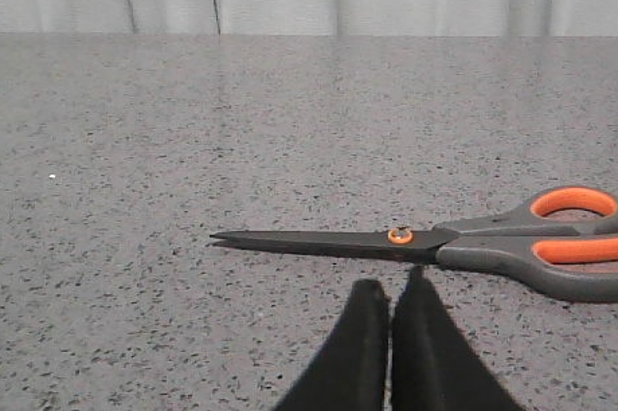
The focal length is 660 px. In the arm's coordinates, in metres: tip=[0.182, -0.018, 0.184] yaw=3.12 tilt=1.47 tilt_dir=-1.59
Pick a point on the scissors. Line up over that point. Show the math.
Scissors: pixel (501, 242)
Spot straight below the gripper: below the image
Gap right in the image ~ 0.049 m
Gap up in the image ~ 0.138 m
Image right, in the arm's axes = (cos(yaw), sin(yaw)) = (cos(3.12), sin(3.12)) = (-1.000, 0.022)
Image up, in the arm's axes = (-sin(yaw), cos(yaw)) = (-0.022, -1.000)
Move = gap right * image right + gap up * image up = 0.049 * (-1.000, 0.022) + 0.138 * (-0.022, -1.000) = (-0.052, -0.137) m
Target = tip + move = (0.182, -0.018) + (-0.052, -0.137) = (0.130, -0.155) m
Length of the move = sqrt((-0.052)**2 + (-0.137)**2) = 0.147 m
Lined up already (within 0.02 m)? 0.147 >= 0.02, so no
